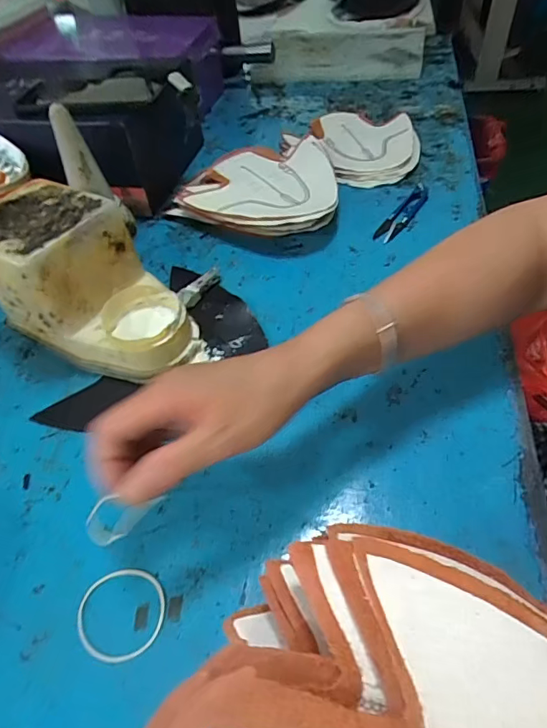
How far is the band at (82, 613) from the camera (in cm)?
28.3
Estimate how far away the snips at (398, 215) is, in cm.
54.6
